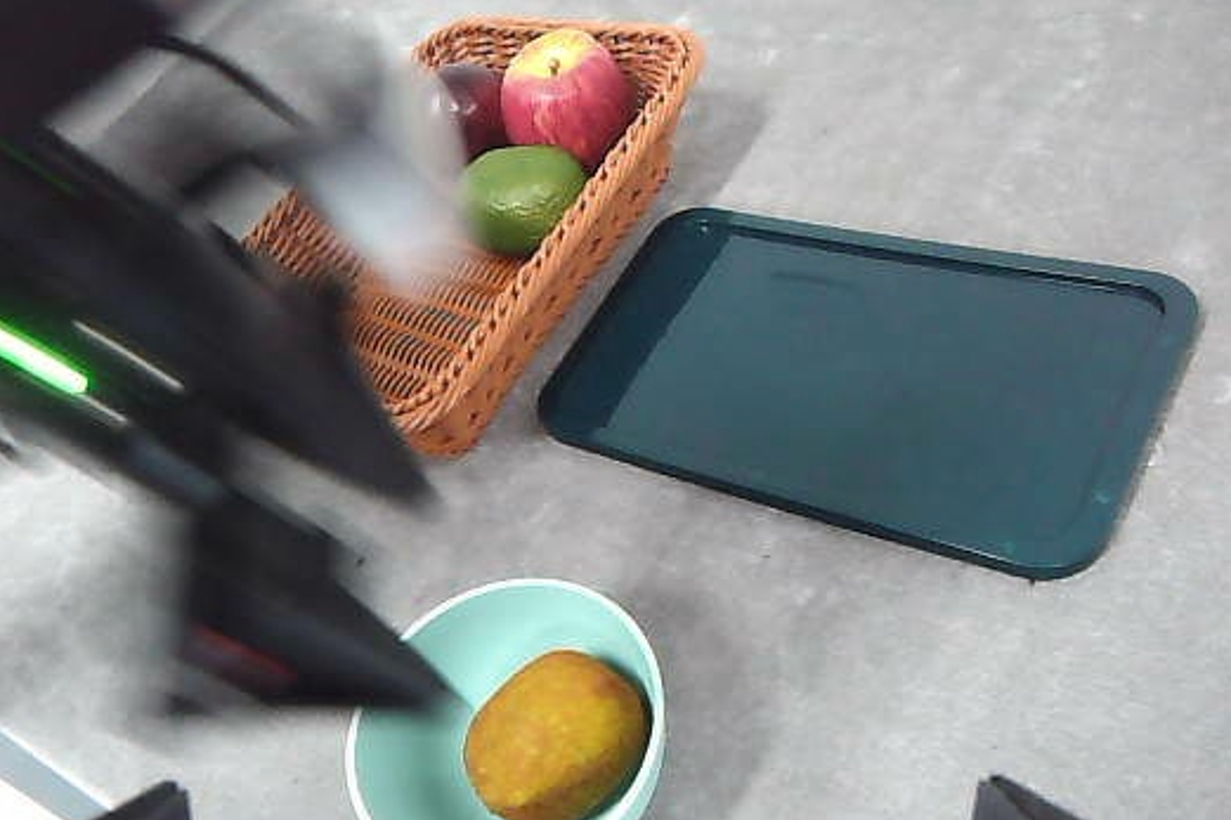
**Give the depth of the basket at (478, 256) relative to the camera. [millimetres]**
Approx. 608 millimetres.

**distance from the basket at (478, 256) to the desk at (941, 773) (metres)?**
Approx. 0.385 metres.

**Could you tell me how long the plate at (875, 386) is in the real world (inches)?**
Approx. 10.6 inches.

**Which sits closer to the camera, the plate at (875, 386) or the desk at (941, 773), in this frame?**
The desk.

